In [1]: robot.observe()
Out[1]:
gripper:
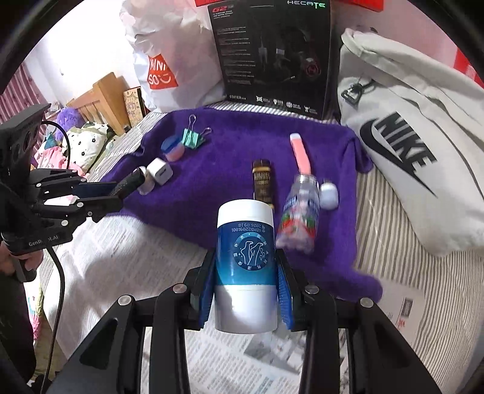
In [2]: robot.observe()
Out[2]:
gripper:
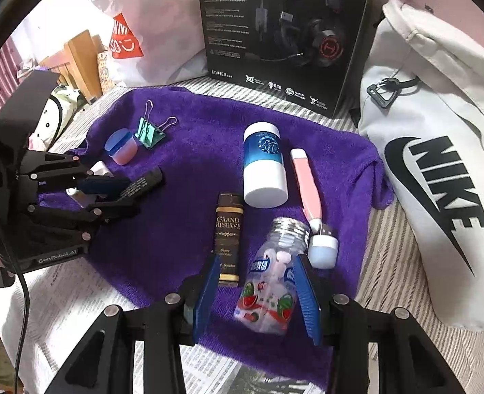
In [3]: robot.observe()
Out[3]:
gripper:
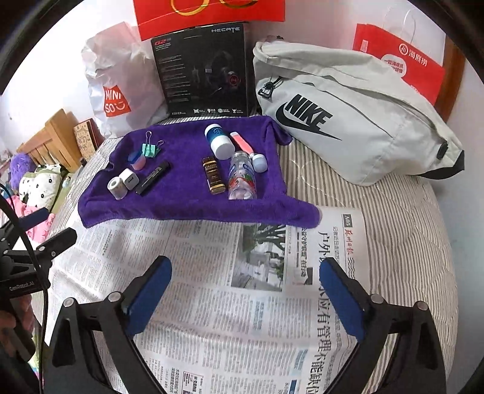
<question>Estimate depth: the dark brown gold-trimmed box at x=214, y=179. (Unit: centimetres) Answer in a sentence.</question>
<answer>I'd estimate 28.2 cm.</answer>
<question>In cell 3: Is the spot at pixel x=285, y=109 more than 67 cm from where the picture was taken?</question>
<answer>No</answer>
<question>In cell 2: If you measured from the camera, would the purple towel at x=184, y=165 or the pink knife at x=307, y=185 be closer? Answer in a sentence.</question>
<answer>That would be the pink knife.</answer>
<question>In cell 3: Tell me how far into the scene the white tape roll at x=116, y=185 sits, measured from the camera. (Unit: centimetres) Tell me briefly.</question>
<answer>Close to 26.4 cm.</answer>
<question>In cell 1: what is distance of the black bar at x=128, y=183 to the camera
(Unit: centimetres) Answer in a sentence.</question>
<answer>I'd say 16.5 cm.</answer>
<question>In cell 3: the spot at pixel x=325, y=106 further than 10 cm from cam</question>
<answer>Yes</answer>
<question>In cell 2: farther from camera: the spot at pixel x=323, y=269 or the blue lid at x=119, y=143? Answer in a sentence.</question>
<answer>I'd go with the blue lid at x=119, y=143.</answer>
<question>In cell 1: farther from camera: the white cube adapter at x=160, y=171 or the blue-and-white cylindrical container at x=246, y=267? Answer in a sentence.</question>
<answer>The white cube adapter is the farther one.</answer>
